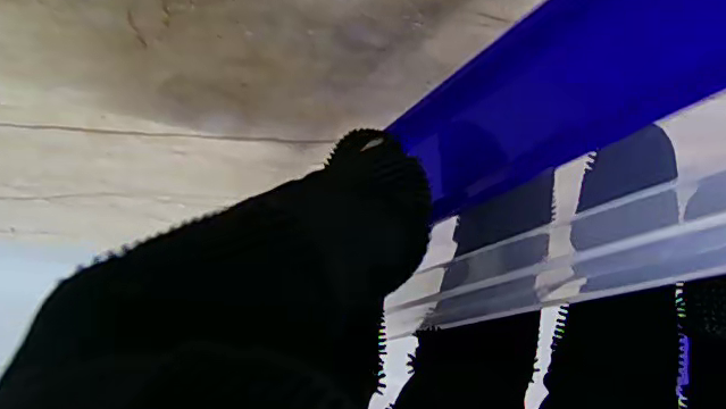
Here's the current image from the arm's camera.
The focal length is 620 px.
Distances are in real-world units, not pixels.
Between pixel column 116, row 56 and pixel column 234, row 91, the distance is 0.031 meters.
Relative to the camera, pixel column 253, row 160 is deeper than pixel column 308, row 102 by 0.044 meters.
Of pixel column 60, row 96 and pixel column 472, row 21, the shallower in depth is pixel column 472, row 21.
